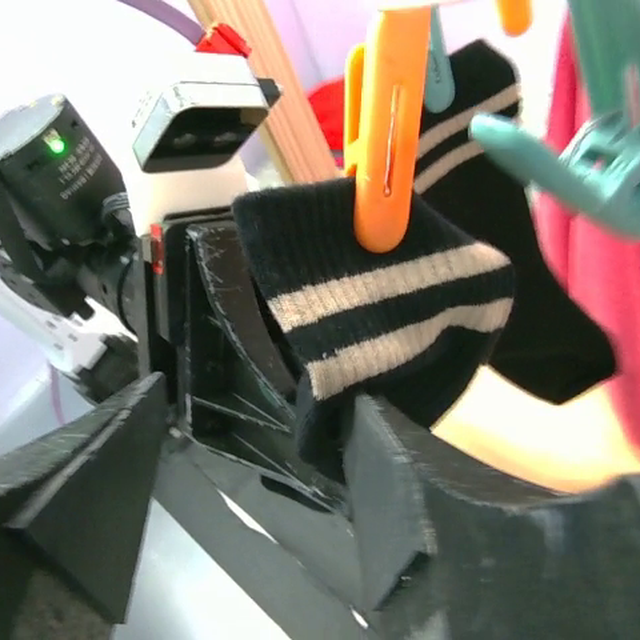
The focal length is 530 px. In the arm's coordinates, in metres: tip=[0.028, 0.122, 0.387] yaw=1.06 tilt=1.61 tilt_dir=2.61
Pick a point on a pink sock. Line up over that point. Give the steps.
Pink sock: at (620, 267)
Spot straight below the gripper: below the image
Error right in the image ≈ 0.160 m
Error up in the image ≈ 0.173 m
Image right, in the arm's axes = (cos(yaw), sin(yaw)) = (cos(1.06), sin(1.06)) = (0.489, 0.872)
Image up, in the arm's axes = (-sin(yaw), cos(yaw)) = (-0.872, 0.489)
Move = error right × image right + error up × image up = 0.160 × (0.489, 0.872) + 0.173 × (-0.872, 0.489) = (-0.073, 0.224) m
Target = tip + move = (0.028, 0.122) + (-0.073, 0.224) = (-0.045, 0.346) m
Distance to move = √((-0.073)² + 0.224²) = 0.236 m
Already lined up (within 0.02 m)? 0.236 ≥ 0.02, so no
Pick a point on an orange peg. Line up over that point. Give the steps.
Orange peg: at (383, 147)
Spot straight below the gripper: below the image
Error right in the image ≈ 0.056 m
Error up in the image ≈ 0.028 m
Image right, in the arm's axes = (cos(yaw), sin(yaw)) = (cos(1.06), sin(1.06)) = (0.489, 0.872)
Image up, in the arm's axes = (-sin(yaw), cos(yaw)) = (-0.872, 0.489)
Move = error right × image right + error up × image up = 0.056 × (0.489, 0.872) + 0.028 × (-0.872, 0.489) = (0.003, 0.063) m
Target = tip + move = (0.028, 0.122) + (0.003, 0.063) = (0.031, 0.185) m
Distance to move = √(0.003² + 0.063²) = 0.063 m
Already lined up (within 0.02 m)? 0.063 ≥ 0.02, so no
